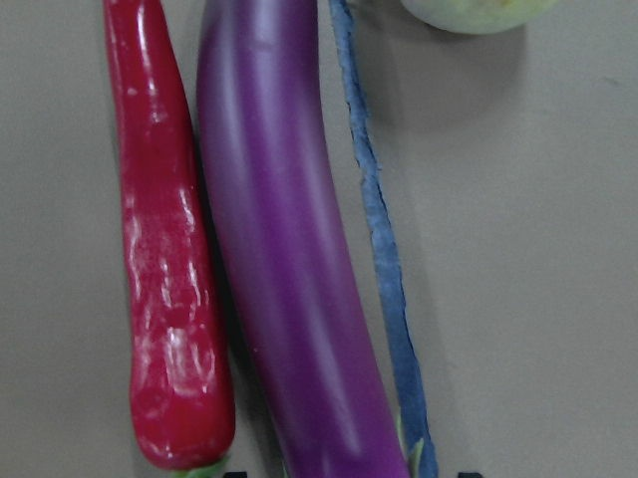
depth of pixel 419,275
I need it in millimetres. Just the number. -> 175
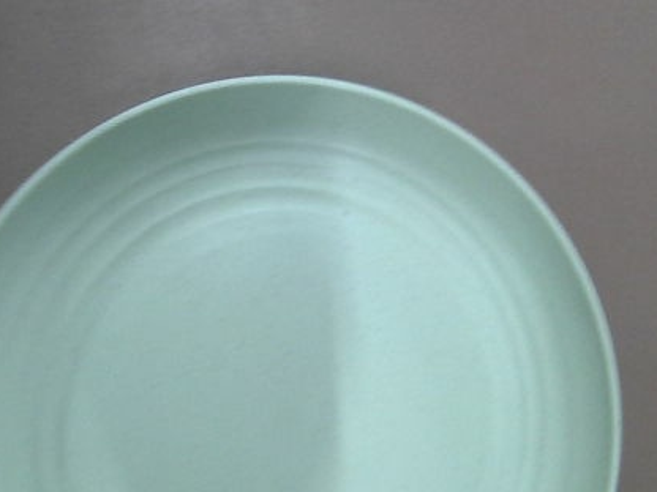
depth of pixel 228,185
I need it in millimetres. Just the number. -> 256
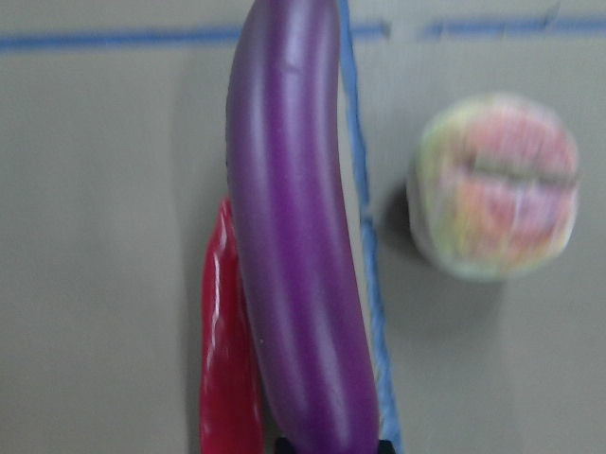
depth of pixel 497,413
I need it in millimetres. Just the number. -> 274
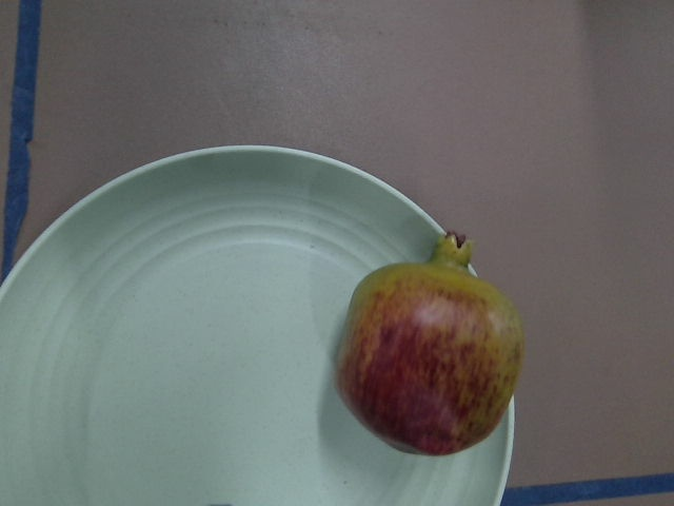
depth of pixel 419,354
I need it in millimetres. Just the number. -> 171
